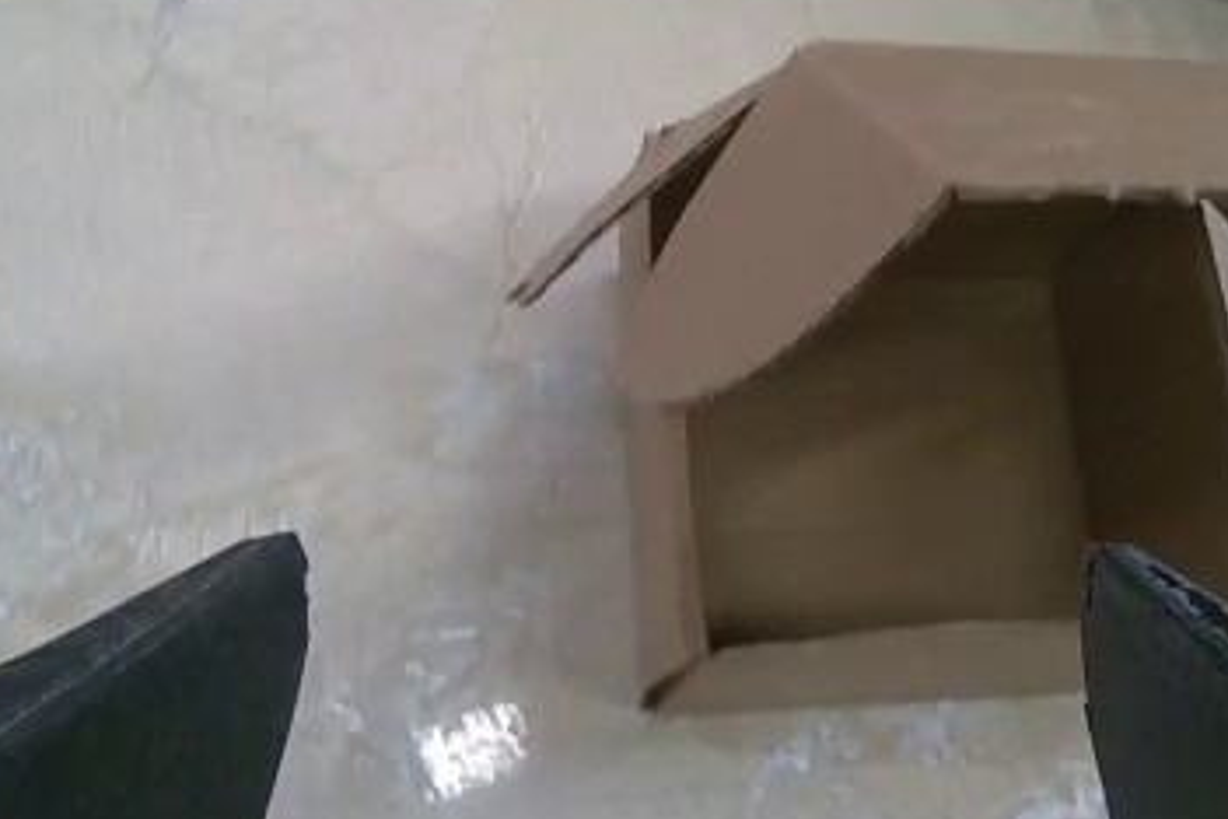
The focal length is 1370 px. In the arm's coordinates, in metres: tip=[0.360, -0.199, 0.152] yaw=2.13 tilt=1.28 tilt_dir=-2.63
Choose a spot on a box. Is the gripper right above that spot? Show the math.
Box: pixel (932, 358)
Where the gripper would land: (590, 762)
Error right in the image ≈ 0.074 m
Error up in the image ≈ 0.093 m
Image right, in the arm's axes = (cos(yaw), sin(yaw)) = (cos(2.13), sin(2.13)) = (-0.531, 0.848)
Image up, in the arm's axes = (-sin(yaw), cos(yaw)) = (-0.848, -0.531)
Move = error right · image right + error up · image up = 0.074 · (-0.531, 0.848) + 0.093 · (-0.848, -0.531) = (-0.118, 0.013) m
New position = tip + move = (0.360, -0.199) + (-0.118, 0.013) = (0.242, -0.186) m
Distance to move = √((-0.118)² + 0.013²) = 0.119 m
Lined up (within 0.02 m)? 0.119 ≥ 0.02, so no
